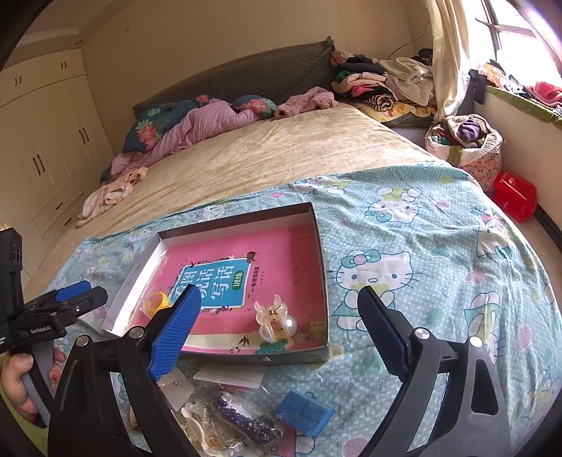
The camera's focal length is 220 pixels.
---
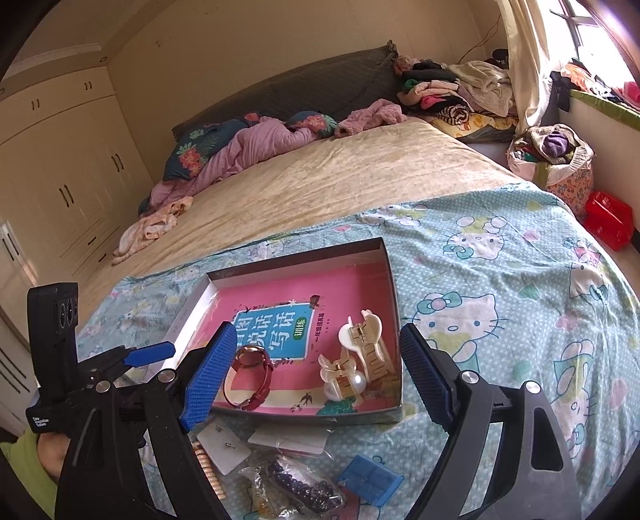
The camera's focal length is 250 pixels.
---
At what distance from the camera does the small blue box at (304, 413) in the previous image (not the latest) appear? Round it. I'd say 13 centimeters.
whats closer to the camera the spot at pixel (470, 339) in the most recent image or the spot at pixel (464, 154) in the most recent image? The spot at pixel (470, 339) in the most recent image is closer.
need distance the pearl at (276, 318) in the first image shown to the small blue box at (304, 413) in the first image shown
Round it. 10 centimeters
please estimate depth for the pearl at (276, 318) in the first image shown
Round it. It's 19 centimeters away.
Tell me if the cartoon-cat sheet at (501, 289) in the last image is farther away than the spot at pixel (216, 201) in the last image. no
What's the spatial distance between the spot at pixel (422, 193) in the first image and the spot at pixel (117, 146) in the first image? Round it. I get 317 centimeters.
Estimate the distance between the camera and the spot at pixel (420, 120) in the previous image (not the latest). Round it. Approximately 115 centimeters.
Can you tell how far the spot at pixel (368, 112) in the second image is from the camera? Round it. Somewhere near 124 centimeters.
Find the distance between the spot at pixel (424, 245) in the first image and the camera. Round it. Maybe 24 centimeters.
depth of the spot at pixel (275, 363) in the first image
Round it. It's 17 centimeters away.
